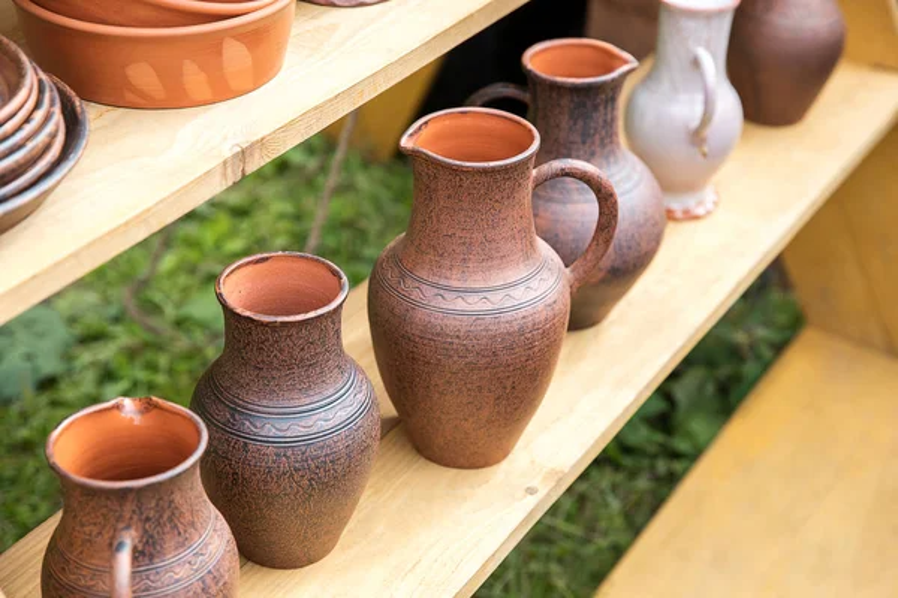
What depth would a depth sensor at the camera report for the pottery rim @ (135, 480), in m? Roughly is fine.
1.1 m from the camera.
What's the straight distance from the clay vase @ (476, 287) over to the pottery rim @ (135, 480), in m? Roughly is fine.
Just about 0.3 m.
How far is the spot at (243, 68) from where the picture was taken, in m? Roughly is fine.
Estimated at 1.2 m.
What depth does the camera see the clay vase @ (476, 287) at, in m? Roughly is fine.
Approximately 1.3 m.
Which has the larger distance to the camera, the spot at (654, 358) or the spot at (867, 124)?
The spot at (867, 124) is more distant.
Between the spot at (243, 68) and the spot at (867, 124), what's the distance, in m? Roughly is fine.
approx 0.9 m
